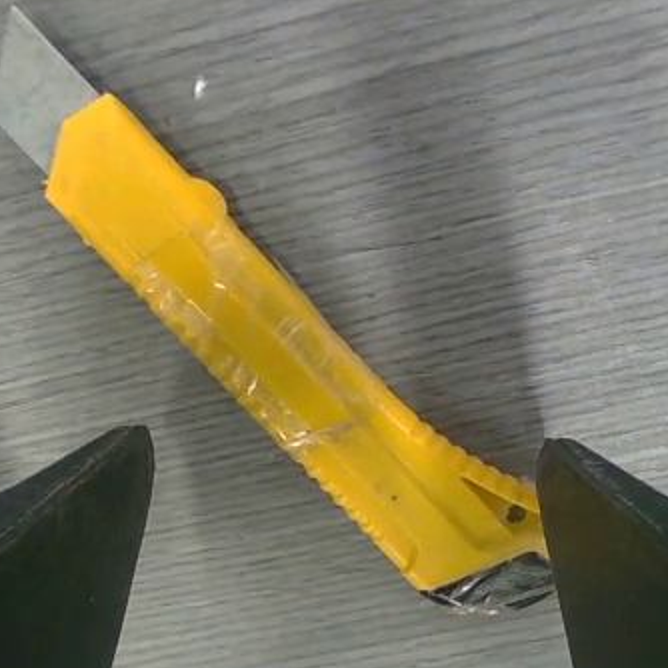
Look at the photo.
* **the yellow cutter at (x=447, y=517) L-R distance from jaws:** Right: 0.020 m
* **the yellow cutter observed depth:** 0.150 m
